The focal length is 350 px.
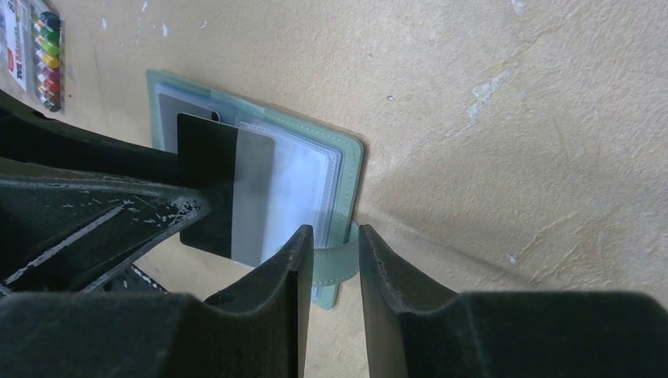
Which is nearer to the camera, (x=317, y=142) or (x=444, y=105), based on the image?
(x=444, y=105)

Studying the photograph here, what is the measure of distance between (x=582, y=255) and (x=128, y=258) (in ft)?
0.602

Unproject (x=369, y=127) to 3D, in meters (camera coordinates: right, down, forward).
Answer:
(0.016, -0.027, 0.153)

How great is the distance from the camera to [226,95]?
0.194 m

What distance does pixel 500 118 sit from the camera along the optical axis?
0.400ft

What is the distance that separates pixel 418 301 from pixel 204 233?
0.563 feet

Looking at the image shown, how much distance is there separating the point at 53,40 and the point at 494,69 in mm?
335

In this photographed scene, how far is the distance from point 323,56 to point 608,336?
0.479 ft

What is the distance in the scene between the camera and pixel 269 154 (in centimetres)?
17.9

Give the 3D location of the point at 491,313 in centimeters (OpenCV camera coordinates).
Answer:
(1.5, 1.2, 3.2)

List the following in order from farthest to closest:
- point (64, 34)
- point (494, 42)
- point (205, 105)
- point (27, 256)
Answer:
point (64, 34) > point (205, 105) > point (27, 256) > point (494, 42)

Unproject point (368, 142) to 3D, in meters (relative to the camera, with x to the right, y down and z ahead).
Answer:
(0.015, -0.021, 0.155)

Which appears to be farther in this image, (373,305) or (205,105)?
(205,105)

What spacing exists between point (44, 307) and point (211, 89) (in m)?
0.187

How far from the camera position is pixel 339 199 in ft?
0.546

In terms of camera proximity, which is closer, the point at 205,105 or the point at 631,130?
the point at 631,130

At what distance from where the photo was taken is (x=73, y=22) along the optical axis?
0.269 metres

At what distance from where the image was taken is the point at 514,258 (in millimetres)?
134

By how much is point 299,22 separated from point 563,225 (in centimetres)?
13.4

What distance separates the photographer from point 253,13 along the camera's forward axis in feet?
0.555

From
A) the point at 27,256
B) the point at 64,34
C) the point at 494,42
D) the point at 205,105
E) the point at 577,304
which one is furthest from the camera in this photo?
the point at 64,34

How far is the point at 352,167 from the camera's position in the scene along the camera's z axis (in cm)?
15.8

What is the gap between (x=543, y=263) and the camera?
0.128m
